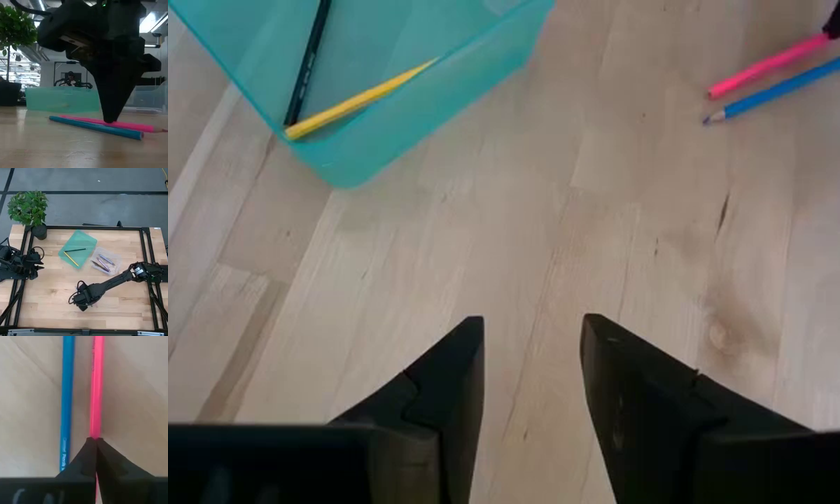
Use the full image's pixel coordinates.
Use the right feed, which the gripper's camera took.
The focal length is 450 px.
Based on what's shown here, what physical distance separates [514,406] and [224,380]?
0.161 m

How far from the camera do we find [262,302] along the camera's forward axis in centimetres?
25.5

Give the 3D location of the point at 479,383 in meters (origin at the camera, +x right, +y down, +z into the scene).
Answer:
(-0.005, 0.025, 0.086)

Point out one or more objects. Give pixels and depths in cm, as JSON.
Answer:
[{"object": "yellow stick", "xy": [360, 97], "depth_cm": 29.4}, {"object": "black stick", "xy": [306, 63], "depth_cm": 30.1}]

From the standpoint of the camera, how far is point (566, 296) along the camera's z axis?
0.272 metres

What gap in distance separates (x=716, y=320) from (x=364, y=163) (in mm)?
229

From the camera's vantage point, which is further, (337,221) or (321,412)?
(337,221)

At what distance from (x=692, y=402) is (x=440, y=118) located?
257mm

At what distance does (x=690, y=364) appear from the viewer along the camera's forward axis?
0.267 metres

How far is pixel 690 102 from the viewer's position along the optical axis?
0.320 meters

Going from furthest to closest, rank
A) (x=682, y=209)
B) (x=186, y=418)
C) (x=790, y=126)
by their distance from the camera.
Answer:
(x=790, y=126), (x=682, y=209), (x=186, y=418)

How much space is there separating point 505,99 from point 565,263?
12.1 cm

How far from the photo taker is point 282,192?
0.904ft

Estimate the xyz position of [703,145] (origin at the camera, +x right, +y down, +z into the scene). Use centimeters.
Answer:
(13.4, -7.1, 31.1)

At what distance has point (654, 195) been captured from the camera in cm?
29.7

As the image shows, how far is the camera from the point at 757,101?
322mm

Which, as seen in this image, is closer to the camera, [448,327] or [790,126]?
[448,327]

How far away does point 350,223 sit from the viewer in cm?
27.4
